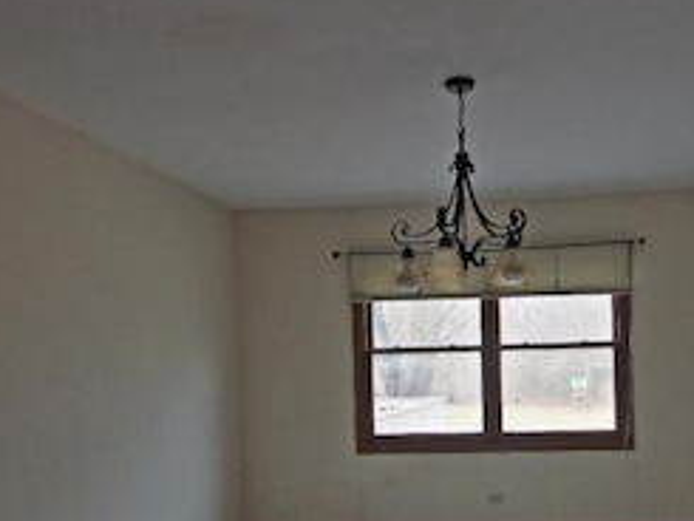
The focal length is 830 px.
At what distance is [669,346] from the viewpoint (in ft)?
17.8

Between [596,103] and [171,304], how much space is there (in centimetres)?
285

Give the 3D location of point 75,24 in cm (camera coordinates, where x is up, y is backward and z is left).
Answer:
(77, -308, 88)

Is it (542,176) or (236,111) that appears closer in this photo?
(236,111)

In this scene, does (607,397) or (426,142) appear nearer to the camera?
(426,142)

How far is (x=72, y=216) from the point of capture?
14.2ft

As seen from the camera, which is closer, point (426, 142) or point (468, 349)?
point (426, 142)

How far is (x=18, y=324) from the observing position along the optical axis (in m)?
3.83

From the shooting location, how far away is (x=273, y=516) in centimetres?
603

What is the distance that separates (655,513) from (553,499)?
2.35 ft

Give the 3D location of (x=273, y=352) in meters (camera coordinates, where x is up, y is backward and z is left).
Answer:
(-0.70, -6.18, 0.50)

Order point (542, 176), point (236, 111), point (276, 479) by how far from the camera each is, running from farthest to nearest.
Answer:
point (276, 479)
point (542, 176)
point (236, 111)

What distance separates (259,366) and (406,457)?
4.18ft

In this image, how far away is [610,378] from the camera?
18.5 ft

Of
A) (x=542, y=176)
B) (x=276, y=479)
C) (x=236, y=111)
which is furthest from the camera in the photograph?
(x=276, y=479)

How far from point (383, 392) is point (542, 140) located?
248 centimetres

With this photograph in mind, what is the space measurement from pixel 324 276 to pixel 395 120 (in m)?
2.28

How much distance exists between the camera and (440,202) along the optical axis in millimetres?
5806

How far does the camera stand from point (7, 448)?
12.1 feet

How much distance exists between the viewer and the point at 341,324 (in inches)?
239

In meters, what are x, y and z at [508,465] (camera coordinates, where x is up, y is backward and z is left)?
(-1.48, -5.68, -1.17)

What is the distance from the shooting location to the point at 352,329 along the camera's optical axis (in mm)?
6047

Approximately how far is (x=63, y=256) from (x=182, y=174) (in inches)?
46.8
